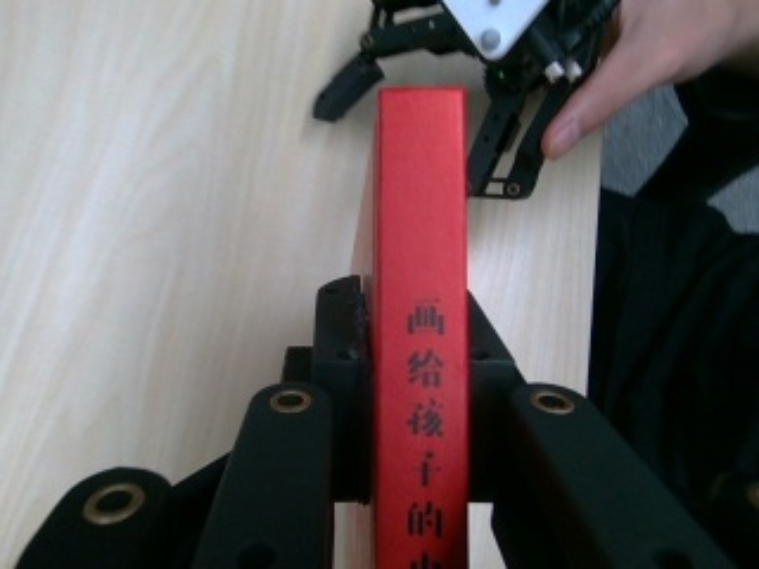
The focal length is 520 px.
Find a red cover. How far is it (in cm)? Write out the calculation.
Pixel: (418, 169)
Opposite edges: (373, 328), (466, 327)
Apparent size = sqrt((466 - 373)^2 + (328 - 327)^2) = 93 px
Physical size ≈ 1.3 cm
Distance = focal length * physical size / apparent size = 520 * 1.3 / 93 = 7.3 cm
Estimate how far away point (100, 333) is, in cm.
25.7
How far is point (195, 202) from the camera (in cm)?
27.7
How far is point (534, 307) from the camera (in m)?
0.278
